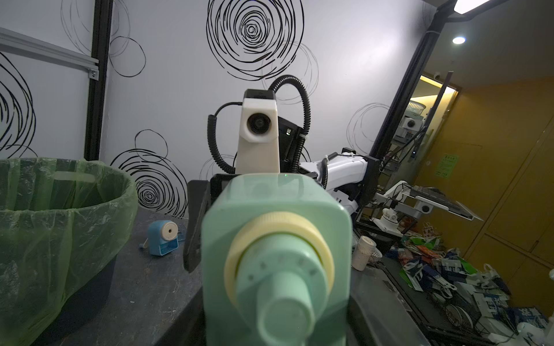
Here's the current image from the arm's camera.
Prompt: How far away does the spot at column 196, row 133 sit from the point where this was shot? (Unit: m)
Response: 0.72 meters

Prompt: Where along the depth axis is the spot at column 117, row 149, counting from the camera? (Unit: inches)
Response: 29 inches

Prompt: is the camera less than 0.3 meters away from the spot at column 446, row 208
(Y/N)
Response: N

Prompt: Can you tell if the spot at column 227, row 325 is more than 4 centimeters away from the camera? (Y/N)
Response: Y

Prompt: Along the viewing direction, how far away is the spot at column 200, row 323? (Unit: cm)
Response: 6 centimeters

